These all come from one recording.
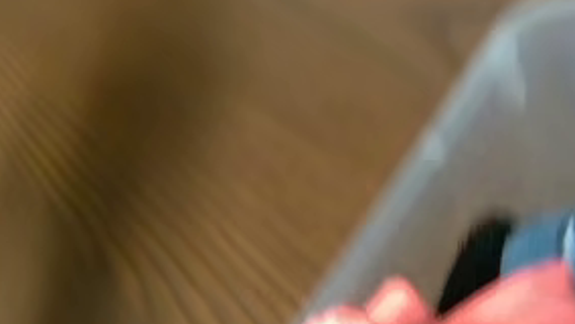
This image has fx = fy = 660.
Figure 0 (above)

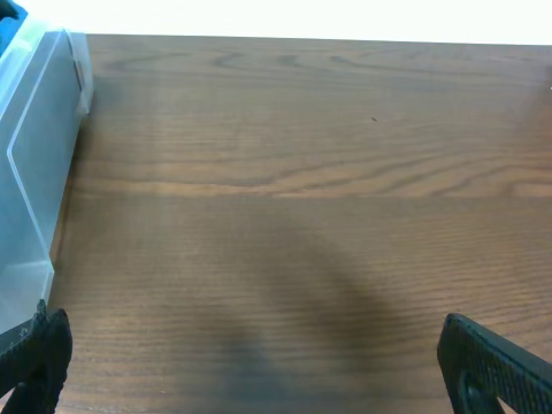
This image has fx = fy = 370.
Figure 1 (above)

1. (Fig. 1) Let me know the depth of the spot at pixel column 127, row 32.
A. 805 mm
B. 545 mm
B
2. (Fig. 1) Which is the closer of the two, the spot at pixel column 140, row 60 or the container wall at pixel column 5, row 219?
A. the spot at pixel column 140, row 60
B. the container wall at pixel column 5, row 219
B
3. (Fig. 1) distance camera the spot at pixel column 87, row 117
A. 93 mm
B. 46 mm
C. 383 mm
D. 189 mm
C
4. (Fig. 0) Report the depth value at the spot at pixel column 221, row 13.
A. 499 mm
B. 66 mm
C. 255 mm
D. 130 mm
A
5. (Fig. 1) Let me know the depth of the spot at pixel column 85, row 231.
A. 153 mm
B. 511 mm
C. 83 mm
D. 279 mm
D
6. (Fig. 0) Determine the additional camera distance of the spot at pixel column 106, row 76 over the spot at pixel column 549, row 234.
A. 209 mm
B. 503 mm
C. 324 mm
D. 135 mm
C
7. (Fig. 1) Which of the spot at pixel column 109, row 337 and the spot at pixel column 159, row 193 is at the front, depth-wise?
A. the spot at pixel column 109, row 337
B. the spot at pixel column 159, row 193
A
